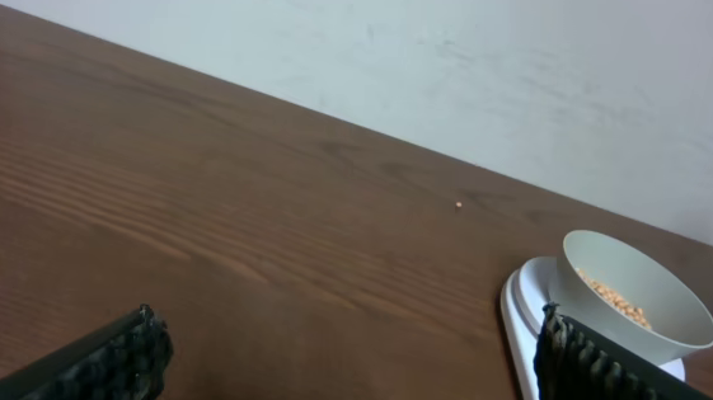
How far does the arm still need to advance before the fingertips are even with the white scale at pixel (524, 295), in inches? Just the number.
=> 7.7
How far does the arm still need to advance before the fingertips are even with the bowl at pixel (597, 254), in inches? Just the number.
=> 9.4
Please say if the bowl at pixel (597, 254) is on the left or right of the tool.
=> right
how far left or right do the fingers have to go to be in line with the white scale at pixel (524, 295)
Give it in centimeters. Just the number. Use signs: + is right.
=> 13.8
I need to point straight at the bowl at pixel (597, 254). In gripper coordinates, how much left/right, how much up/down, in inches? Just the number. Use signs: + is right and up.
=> (8.6, -5.6)
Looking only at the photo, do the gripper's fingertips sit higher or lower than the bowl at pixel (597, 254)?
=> lower
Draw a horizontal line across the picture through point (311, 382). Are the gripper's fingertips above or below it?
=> above
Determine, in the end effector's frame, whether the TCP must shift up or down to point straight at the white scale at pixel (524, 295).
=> down
